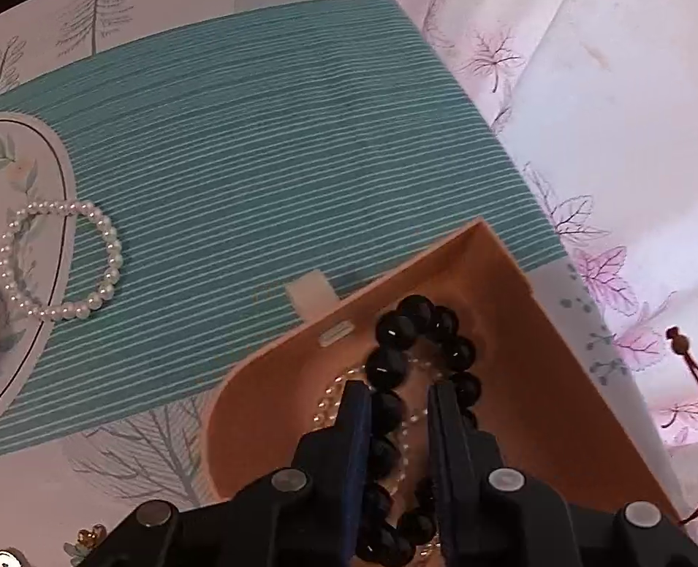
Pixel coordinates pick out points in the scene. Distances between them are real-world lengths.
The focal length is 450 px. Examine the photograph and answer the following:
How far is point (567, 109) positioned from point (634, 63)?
0.072 meters

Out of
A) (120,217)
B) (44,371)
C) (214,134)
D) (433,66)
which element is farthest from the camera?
(433,66)

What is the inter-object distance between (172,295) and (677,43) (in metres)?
0.309

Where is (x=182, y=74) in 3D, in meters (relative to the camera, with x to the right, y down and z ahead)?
(-0.103, -0.123, 0.236)

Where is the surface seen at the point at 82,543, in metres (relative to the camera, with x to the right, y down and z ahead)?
(-0.120, 0.113, 0.146)

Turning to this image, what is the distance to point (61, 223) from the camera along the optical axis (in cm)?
19.6

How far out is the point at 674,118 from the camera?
0.221 metres

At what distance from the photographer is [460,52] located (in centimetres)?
43.6

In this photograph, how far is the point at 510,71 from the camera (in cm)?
43.5

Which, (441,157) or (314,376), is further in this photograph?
(441,157)

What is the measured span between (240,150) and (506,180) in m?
0.144

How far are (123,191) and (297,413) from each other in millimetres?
140

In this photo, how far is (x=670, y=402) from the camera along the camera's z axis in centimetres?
26.6

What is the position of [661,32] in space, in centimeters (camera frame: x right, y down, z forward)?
(18.2, -15.1, 18.8)

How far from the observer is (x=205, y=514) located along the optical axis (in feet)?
0.231

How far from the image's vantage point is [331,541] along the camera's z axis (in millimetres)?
64

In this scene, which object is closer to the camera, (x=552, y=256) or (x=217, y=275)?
(x=217, y=275)

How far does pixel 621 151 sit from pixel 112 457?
360mm

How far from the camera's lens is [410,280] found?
16.9cm

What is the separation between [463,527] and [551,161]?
1.102 ft

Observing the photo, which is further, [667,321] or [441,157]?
[667,321]

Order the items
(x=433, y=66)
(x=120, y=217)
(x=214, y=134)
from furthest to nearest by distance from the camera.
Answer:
1. (x=433, y=66)
2. (x=214, y=134)
3. (x=120, y=217)

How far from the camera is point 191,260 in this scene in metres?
0.198
